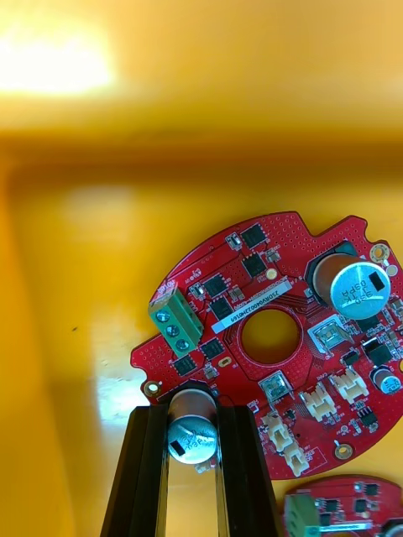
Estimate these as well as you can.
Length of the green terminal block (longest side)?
21 millimeters
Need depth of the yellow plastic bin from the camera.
109 millimeters
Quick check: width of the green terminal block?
13 millimeters
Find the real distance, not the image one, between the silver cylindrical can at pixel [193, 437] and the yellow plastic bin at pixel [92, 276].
59 millimeters
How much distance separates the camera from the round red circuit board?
110 millimeters
